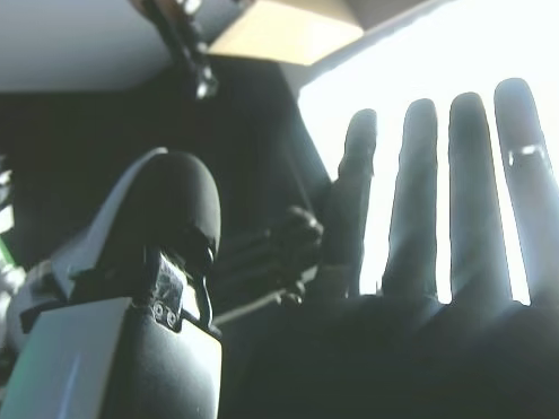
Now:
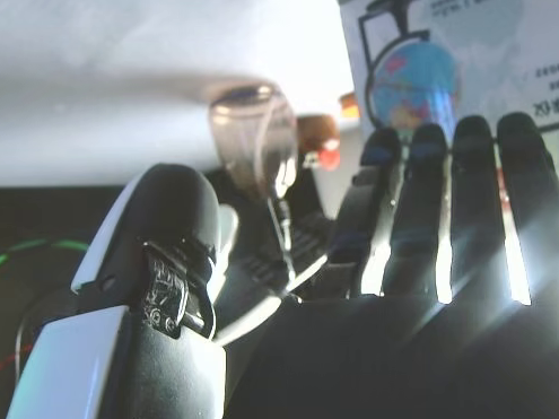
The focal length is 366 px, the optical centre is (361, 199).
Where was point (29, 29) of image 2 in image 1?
out of view
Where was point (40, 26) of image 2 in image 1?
out of view
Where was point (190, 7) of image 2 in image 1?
out of view
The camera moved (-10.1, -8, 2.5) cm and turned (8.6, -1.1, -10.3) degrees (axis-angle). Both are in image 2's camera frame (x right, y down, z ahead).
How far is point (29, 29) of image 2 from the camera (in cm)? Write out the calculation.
Match in image 1: out of view, so can't triangulate
Estimated depth ≈ 17.1 cm
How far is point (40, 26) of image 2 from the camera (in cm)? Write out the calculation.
Match in image 1: out of view, so can't triangulate
Estimated depth ≈ 17.0 cm
